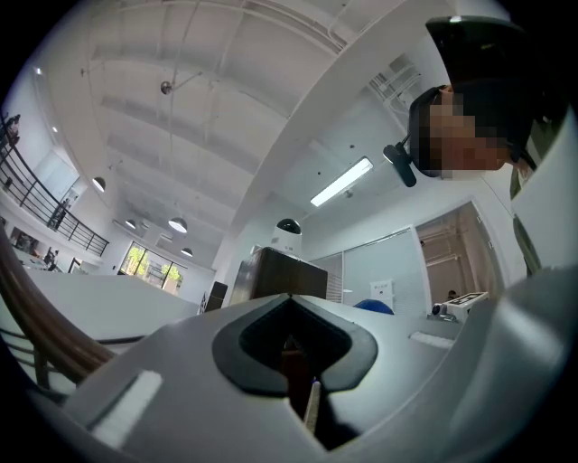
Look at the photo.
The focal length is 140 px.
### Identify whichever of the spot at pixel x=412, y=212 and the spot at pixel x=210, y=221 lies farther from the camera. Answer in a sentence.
Comparing the spot at pixel x=412, y=212 with the spot at pixel x=210, y=221, the object at greater depth is the spot at pixel x=210, y=221.

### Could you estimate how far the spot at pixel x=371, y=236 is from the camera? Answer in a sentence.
The spot at pixel x=371, y=236 lies at roughly 2.27 meters from the camera.

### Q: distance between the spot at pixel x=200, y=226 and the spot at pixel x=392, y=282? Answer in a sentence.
As the crow flies, the spot at pixel x=200, y=226 to the spot at pixel x=392, y=282 is 5.69 meters.

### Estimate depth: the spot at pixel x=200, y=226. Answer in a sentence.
From the lens, the spot at pixel x=200, y=226 is about 4.54 meters away.

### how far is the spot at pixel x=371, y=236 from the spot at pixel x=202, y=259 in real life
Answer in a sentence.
The segment joining the spot at pixel x=202, y=259 and the spot at pixel x=371, y=236 has a length of 6.60 meters.

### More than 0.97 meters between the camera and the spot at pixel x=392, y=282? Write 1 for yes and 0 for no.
1

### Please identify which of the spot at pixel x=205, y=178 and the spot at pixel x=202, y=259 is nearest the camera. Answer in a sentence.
Between the spot at pixel x=205, y=178 and the spot at pixel x=202, y=259, the one more in the foreground is the spot at pixel x=205, y=178.

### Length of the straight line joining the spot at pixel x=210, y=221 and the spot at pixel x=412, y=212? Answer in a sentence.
As the crow flies, the spot at pixel x=210, y=221 to the spot at pixel x=412, y=212 is 5.44 meters.

